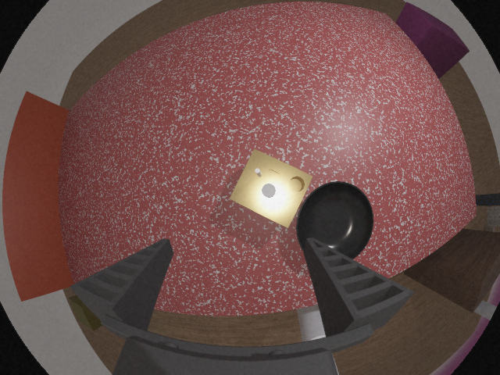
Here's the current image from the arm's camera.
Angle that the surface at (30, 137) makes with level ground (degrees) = 90°
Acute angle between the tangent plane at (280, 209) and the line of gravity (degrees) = 90°
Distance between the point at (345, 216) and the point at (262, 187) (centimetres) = 20.2 centimetres
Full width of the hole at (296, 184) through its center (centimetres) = 2.6 centimetres
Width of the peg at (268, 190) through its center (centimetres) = 2.1 centimetres
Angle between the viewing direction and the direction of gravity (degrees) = 9°
